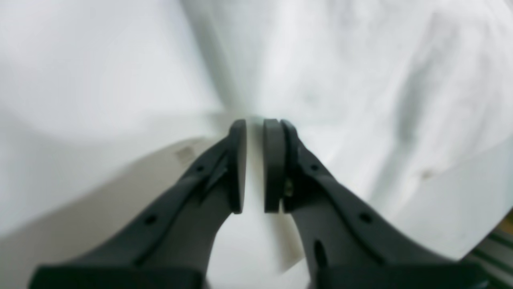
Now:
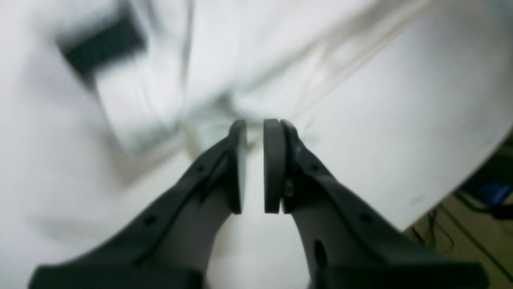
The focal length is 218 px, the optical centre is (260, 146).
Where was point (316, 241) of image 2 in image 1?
on the gripper
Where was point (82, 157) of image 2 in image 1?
[89, 177]
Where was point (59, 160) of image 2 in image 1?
[49, 172]
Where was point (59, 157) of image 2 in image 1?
[51, 169]
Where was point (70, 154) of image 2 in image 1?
[71, 168]
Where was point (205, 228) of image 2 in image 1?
on the gripper
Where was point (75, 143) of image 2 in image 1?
[85, 156]
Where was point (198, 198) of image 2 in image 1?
on the gripper
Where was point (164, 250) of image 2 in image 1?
on the gripper
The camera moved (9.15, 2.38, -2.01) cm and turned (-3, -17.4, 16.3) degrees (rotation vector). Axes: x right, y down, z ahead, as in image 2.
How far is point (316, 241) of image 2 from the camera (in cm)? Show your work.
In image 1: it moves with the camera, so can't triangulate
Estimated depth ~ 8.0 cm
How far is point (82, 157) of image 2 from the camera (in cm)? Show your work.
In image 1: (89, 177)
Lens distortion: small
With the camera's turn undone = (89, 177) rotated by (3, 17.4, -16.3) degrees = (189, 192)
Disparity in x = 189 - 82 = 107 px
Pixels from centre = 189 - 260 = -71 px
Depth = (focal length * move right - pixels from centre * move ahead) / disparity = (218 * 9.15 - (-71) * (-2.01)) / 107 = (1994.7 - 142.71) / 107 = 1851.99 / 107 = 17.3 cm
